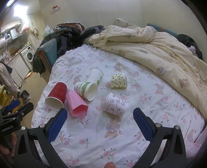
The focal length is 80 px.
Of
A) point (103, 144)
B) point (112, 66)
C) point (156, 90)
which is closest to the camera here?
point (103, 144)

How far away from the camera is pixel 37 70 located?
744 millimetres

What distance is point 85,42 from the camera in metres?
0.86

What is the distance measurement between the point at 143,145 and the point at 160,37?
0.86 metres

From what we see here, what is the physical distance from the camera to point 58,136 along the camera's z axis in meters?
0.22

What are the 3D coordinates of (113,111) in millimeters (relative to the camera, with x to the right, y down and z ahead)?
(41, 82, 242)

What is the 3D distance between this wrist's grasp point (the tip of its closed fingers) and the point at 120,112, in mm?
129

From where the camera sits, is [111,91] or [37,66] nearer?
[111,91]

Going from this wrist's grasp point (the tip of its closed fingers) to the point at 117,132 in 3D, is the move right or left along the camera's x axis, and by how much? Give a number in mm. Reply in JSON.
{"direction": "right", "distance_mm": 53}

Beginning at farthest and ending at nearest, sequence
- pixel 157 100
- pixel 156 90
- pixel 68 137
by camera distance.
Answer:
pixel 156 90 > pixel 157 100 > pixel 68 137

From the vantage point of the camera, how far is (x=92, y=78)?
34.1 cm

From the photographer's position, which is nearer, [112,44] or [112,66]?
[112,66]

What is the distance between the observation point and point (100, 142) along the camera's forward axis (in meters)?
0.20

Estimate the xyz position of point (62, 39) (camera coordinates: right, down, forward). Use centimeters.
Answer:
(-42.3, -52.3, 71.6)

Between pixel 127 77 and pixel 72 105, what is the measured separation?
283 mm

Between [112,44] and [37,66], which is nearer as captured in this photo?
[112,44]

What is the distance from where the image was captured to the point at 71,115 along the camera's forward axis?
11.44 inches

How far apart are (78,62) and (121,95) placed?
1.342 ft

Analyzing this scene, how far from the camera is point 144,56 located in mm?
386

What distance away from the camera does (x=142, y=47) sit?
443 millimetres

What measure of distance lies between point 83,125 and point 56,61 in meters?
0.55

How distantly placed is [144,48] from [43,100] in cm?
68.1

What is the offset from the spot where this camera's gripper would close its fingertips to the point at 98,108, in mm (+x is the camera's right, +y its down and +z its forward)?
(-9, 52, 172)

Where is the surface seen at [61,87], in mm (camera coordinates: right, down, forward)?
(-177, 5, 330)

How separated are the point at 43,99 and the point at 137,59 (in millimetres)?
569

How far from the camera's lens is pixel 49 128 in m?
0.06

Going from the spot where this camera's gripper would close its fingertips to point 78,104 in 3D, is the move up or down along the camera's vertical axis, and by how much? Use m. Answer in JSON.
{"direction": "down", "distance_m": 0.024}
